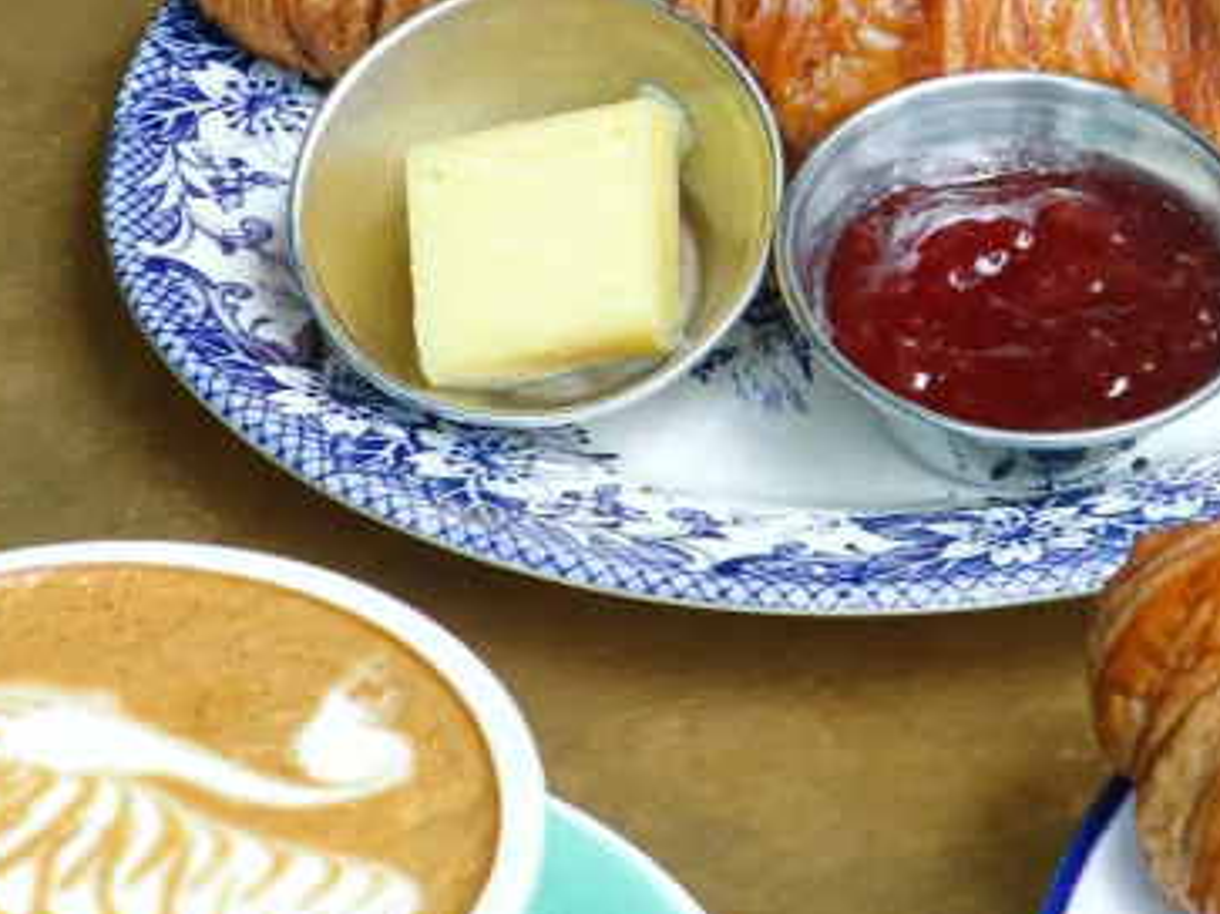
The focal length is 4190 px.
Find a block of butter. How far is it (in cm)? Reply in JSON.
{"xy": [546, 243], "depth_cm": 61.1}
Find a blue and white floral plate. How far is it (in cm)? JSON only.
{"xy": [804, 451], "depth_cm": 62.1}
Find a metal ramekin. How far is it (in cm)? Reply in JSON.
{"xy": [1020, 146], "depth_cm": 64.6}
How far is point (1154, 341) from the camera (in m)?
0.61
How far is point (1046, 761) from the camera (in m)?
0.57
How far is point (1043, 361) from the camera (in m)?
0.61
